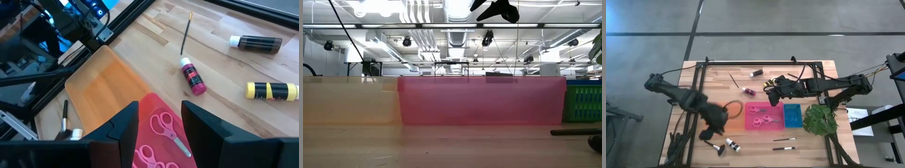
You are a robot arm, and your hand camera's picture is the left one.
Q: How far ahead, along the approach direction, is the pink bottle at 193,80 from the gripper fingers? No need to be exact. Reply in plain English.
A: Approx. 24 cm.
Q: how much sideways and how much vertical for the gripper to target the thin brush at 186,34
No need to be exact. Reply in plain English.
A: Just 10 cm right and 3 cm up.
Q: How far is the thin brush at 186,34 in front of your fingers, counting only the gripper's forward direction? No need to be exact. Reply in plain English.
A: Approximately 39 cm.
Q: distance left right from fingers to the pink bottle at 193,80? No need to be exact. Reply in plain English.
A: From here, 9 cm right.
